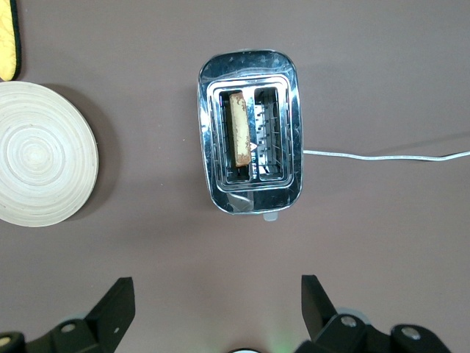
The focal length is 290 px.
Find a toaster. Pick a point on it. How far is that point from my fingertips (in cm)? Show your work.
Where the fingertips would meet: pixel (217, 281), depth ≈ 16.4 cm
Toaster: pixel (250, 132), depth ≈ 42.8 cm
Ahead = object depth − fingertip depth = 42.8 − 16.4 = 26.4 cm
Right of the fingertips ≈ 3.1 cm
Down from the fingertips ≈ -12.8 cm
Distance = √(ahead² + right² + down²) = √(26.4² + 3.1² + (-12.8)²) = 29.5 cm
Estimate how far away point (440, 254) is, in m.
0.641
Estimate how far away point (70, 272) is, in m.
0.664
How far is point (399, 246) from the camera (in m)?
0.640
